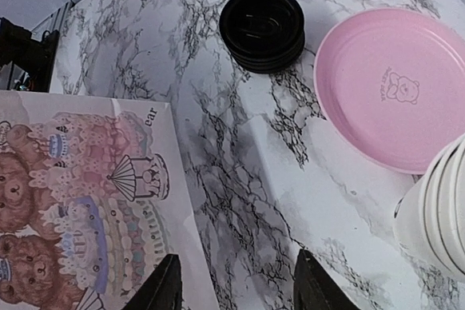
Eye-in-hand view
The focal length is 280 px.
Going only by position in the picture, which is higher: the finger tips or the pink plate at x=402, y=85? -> The pink plate at x=402, y=85.
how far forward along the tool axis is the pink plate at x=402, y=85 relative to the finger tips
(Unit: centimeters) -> 18.8
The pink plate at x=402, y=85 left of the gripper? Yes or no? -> No.
